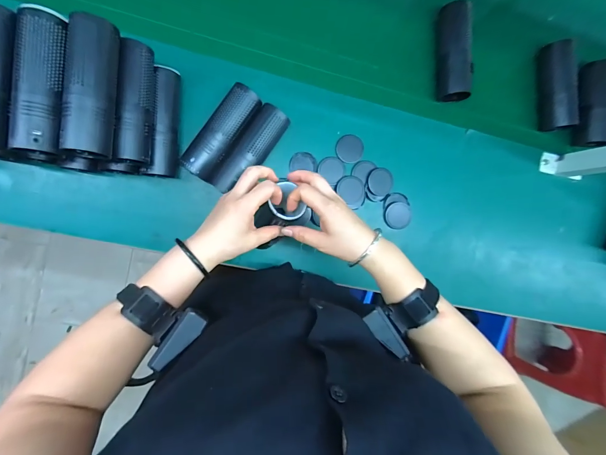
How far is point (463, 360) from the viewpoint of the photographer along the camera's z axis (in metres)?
0.33

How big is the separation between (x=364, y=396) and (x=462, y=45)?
62.0 cm

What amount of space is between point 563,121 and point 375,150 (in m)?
0.37

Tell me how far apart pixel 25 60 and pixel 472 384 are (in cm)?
61.6

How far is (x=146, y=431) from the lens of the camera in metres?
0.17

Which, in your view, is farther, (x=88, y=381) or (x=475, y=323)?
(x=475, y=323)

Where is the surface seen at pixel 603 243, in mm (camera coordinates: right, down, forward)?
(662, 35, 691)

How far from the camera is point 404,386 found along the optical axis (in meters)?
0.22

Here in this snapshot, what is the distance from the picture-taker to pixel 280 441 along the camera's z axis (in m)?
0.16

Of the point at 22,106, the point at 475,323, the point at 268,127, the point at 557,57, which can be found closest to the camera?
the point at 22,106

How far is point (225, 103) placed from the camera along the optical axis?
1.573 feet

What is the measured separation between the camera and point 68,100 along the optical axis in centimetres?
35.4

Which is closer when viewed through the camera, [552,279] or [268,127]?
[268,127]

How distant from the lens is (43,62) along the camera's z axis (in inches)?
13.86

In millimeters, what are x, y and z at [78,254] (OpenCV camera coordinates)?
(-891, 107, 1178)

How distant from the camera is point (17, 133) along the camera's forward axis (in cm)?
34.4

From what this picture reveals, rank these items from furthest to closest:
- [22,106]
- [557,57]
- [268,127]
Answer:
1. [557,57]
2. [268,127]
3. [22,106]

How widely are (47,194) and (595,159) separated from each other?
38.04 inches

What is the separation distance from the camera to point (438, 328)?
0.35m

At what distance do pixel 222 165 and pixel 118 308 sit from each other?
26.4cm

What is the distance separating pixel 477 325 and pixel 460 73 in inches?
36.39

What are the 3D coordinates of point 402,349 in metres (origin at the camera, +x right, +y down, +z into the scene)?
(0.117, 0.144, 0.363)

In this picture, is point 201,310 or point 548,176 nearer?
point 201,310
